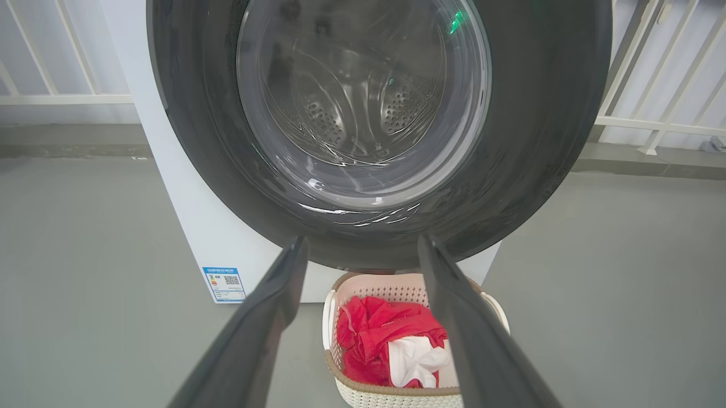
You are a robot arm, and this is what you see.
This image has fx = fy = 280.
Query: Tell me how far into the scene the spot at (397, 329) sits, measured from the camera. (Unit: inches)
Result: 18.7 inches
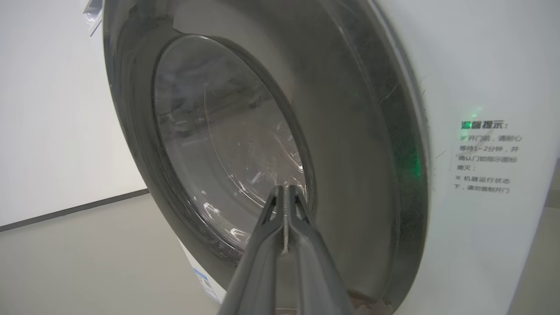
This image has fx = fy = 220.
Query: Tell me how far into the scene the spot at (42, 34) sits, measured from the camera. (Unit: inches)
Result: 33.7 inches
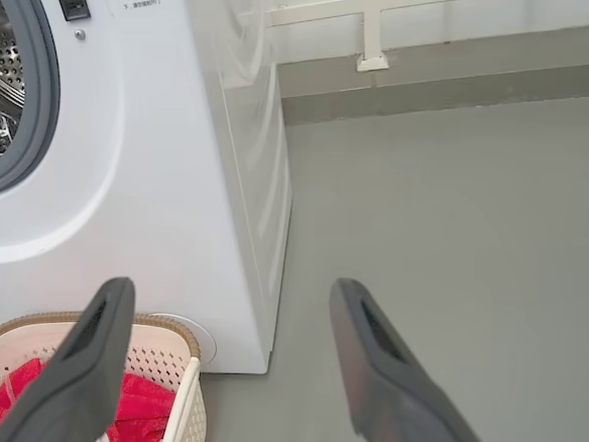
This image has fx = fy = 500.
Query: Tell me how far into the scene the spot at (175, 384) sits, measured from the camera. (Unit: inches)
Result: 23.2 inches
